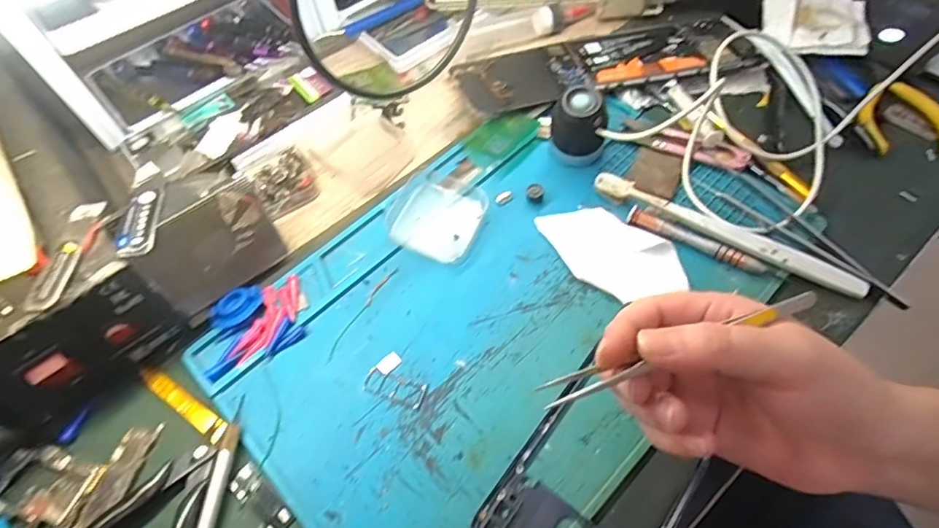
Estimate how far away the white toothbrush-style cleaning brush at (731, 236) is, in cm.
36.3
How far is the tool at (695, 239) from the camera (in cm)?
36.2
